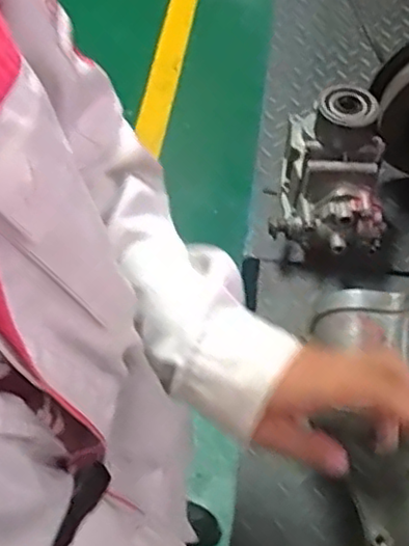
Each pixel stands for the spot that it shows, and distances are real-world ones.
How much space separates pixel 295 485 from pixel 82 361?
42.6cm

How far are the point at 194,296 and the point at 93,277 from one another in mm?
90

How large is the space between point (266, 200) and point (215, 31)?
183.4 centimetres

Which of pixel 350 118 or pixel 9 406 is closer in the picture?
pixel 9 406

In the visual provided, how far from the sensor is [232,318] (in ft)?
1.348

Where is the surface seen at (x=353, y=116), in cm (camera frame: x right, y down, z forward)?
(18.0, -18.7, 78.2)

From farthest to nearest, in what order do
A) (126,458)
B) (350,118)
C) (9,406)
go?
(350,118)
(126,458)
(9,406)

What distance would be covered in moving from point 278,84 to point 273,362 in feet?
2.645

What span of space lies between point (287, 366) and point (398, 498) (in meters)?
0.229

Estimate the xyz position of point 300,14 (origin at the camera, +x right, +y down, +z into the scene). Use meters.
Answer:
(0.179, -0.471, 1.212)

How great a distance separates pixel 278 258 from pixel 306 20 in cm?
54.9

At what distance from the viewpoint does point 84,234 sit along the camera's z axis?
1.099 ft

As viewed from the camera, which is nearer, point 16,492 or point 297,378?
point 16,492

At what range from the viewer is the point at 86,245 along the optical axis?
13.22 inches

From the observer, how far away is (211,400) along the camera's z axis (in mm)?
388

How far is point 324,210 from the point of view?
0.809 metres

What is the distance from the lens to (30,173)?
0.956 feet

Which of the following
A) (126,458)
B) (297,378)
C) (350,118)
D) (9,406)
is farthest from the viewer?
(350,118)

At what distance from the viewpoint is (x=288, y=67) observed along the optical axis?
112.8 centimetres

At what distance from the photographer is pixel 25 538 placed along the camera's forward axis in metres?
0.354

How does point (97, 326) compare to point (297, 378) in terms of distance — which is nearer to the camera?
point (97, 326)

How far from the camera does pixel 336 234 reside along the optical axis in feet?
2.649

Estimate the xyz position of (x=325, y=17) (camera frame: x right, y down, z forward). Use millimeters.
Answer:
(222, -461, 1195)
